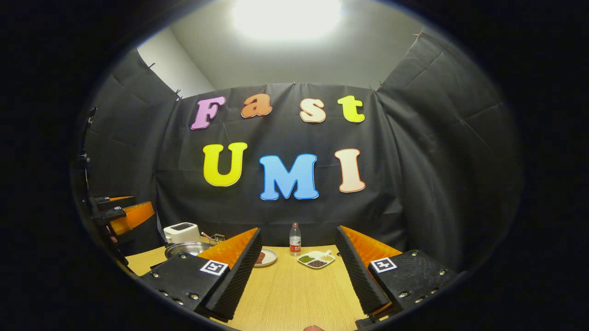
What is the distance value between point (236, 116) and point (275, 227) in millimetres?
908

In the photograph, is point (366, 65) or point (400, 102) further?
point (366, 65)

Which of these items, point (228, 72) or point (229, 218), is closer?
point (229, 218)

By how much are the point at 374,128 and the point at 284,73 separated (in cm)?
203.5

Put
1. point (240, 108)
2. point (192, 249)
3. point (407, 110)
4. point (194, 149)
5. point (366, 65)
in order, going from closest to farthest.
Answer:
point (192, 249) → point (407, 110) → point (194, 149) → point (240, 108) → point (366, 65)

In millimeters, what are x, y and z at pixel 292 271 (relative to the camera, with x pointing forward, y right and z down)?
(501, -11, 518)

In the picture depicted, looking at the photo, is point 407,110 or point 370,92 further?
point 370,92

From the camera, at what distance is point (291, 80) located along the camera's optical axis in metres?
2.20

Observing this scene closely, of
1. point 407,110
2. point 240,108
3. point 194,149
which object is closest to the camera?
point 407,110

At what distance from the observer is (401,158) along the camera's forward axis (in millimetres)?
736

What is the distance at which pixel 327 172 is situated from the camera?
34.24 inches

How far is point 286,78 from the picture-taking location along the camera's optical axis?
2165 mm

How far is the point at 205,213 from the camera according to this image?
81.6cm

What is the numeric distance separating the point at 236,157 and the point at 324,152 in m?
0.56

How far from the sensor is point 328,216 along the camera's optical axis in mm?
814

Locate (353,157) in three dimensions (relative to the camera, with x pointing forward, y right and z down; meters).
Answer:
(0.869, 0.364, -0.080)

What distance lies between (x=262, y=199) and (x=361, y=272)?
0.84 meters

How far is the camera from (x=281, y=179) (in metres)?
0.87

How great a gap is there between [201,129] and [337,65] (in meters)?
2.23

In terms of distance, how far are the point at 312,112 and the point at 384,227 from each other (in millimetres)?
988

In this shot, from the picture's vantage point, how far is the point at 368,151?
34.21 inches

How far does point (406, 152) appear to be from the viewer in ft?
2.29

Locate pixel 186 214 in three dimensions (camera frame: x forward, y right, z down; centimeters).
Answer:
(78.4, -76.7, 36.6)
